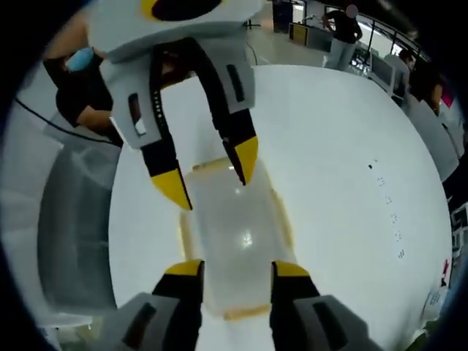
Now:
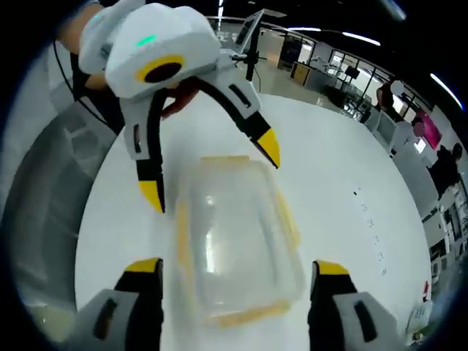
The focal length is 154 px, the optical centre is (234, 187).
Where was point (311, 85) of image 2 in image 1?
[313, 43]
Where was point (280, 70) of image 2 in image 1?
[277, 34]
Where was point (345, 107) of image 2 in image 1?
[353, 63]
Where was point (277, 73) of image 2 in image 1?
[275, 37]
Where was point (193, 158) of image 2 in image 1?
[189, 158]
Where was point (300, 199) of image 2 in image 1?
[305, 185]
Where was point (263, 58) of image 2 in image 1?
[256, 24]
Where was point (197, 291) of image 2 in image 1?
[206, 289]
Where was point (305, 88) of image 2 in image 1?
[308, 48]
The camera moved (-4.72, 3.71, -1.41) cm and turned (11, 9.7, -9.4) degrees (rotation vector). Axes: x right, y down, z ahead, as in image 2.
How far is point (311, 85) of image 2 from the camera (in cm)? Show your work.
Match in image 1: (313, 43)
Lens distortion: too large to triangulate
Estimated depth: about 325.6 cm
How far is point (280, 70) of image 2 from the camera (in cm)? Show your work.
Match in image 1: (277, 34)
Lens distortion: too large to triangulate
Estimated depth: about 407.8 cm
